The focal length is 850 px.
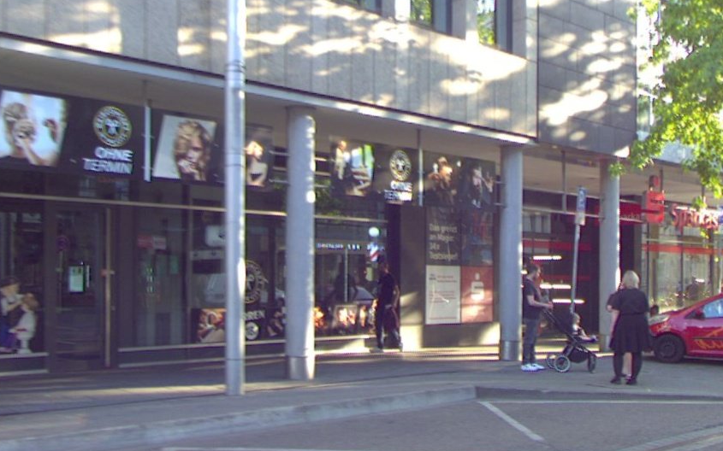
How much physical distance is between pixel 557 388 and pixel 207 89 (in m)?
6.09

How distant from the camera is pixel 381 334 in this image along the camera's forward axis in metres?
17.0

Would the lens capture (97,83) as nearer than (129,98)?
Yes

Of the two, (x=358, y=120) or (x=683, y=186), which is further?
(x=683, y=186)

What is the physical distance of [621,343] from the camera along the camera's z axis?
12934mm

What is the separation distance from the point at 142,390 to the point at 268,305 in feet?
17.9

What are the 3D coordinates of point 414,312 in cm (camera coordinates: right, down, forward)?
(111, 179, 1813)

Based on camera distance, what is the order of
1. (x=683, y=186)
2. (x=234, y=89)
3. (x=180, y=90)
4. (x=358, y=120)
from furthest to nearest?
1. (x=683, y=186)
2. (x=358, y=120)
3. (x=180, y=90)
4. (x=234, y=89)

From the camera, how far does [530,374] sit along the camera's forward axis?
510 inches

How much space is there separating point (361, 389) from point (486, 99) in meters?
6.35

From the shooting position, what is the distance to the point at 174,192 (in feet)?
49.2

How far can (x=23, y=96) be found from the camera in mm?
9571

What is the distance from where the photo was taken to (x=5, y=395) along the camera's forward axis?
31.9 feet

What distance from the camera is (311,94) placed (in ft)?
39.8

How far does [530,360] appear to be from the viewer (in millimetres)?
14379

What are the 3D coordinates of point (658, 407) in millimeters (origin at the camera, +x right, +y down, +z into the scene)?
(3625, 2160, 10493)

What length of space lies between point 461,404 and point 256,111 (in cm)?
540

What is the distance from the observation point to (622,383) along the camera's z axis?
12426 millimetres

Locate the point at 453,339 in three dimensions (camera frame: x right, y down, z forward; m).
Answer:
(2.03, 2.45, 18.89)

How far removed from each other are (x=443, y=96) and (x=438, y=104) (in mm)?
179

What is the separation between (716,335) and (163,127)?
10.9 meters

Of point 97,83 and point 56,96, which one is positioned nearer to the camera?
point 56,96

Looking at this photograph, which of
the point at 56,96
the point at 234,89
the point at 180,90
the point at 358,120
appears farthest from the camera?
the point at 358,120
